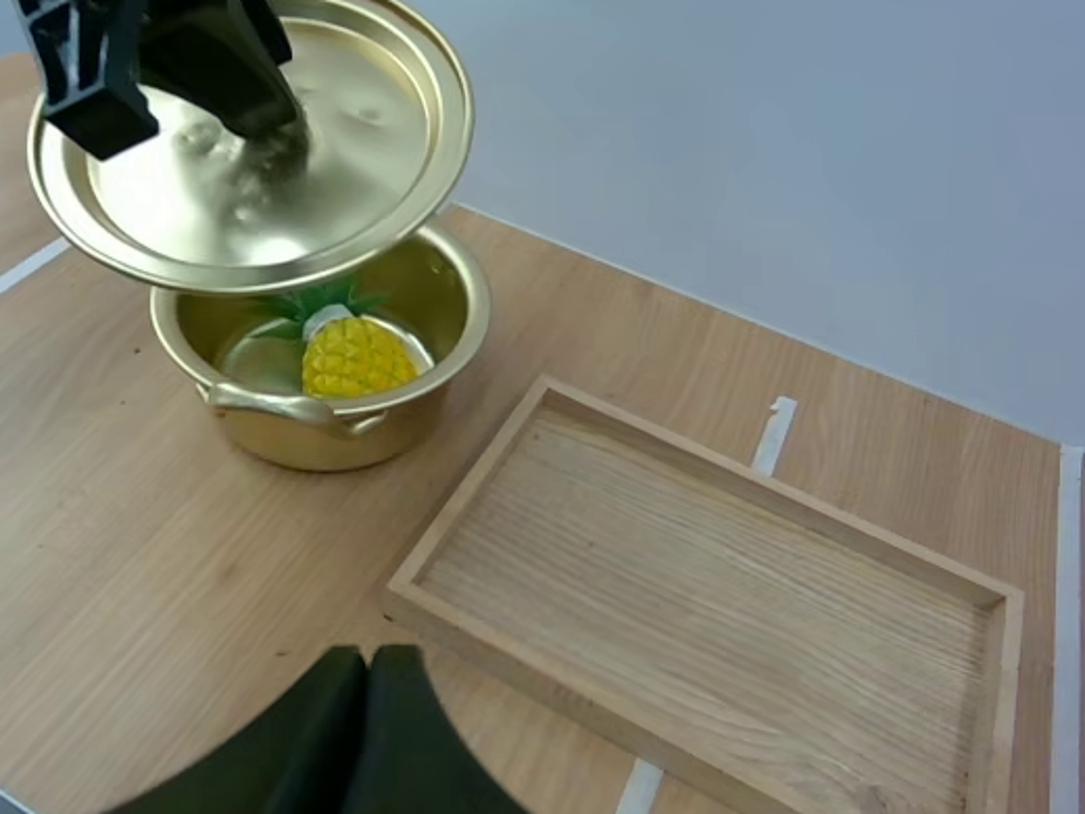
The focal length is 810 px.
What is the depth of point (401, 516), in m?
0.406
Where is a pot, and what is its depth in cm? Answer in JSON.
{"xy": [432, 284], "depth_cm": 45.0}
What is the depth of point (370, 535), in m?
0.397
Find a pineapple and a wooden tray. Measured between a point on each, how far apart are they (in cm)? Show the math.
Pineapple: at (355, 357), depth ≈ 39.2 cm
Wooden tray: at (804, 662), depth ≈ 36.5 cm
Gap across the image ≈ 25.1 cm
Depth gap = 39.2 - 36.5 = 2.7 cm
Total distance = √(gap across the image² + depth gap²) = √(25.1² + 2.7²) = 25.2 cm
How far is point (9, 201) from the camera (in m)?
0.534
